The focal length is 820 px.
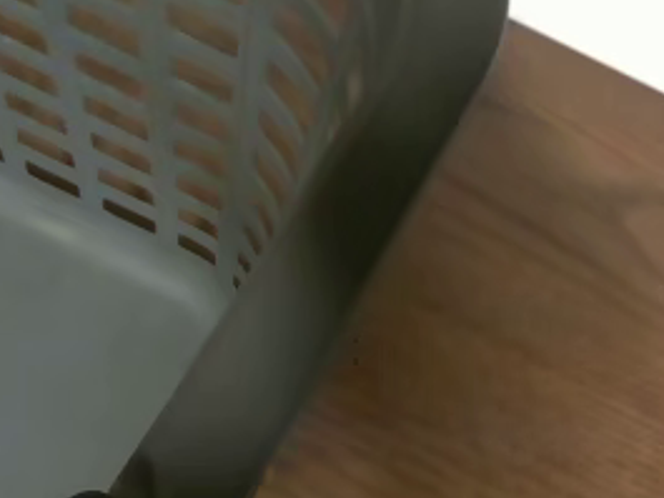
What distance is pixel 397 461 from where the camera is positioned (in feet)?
1.277

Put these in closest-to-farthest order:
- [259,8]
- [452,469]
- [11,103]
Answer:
[259,8] < [11,103] < [452,469]

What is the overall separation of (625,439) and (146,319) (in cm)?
24.4

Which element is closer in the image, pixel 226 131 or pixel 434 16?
pixel 434 16

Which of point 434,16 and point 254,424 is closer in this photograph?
point 254,424

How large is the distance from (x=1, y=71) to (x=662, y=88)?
37.4cm

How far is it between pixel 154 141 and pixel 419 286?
0.162 metres

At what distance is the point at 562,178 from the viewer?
0.462 meters

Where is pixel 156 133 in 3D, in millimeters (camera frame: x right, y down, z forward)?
(-62, -42, 320)

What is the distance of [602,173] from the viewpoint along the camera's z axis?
46.6 cm

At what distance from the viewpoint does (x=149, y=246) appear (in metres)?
0.406

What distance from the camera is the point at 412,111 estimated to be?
147mm

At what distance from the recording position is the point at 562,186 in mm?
460

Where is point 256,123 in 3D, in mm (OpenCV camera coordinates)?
(-23, -41, 280)

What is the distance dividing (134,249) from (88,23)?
14.7 cm

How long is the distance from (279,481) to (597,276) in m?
0.201

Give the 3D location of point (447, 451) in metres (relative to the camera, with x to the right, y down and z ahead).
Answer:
(0.056, 0.099, 0.392)

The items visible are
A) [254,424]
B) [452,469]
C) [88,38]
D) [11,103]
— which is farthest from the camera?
[452,469]

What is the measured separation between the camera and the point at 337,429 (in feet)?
1.291

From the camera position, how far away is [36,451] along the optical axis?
37.8 cm

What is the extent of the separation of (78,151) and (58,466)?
0.441 ft

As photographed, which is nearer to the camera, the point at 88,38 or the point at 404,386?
the point at 88,38

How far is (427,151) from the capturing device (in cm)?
14.3
